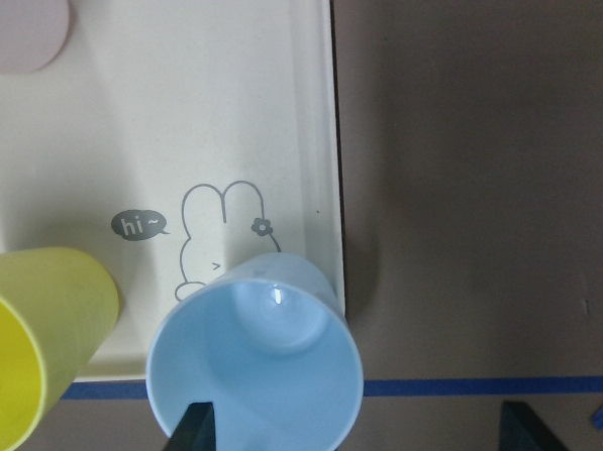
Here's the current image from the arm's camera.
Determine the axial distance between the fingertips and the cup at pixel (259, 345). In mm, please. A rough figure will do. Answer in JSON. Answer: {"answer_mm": 87}
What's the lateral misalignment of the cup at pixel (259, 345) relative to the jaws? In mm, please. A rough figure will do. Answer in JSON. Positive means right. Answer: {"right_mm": -48}
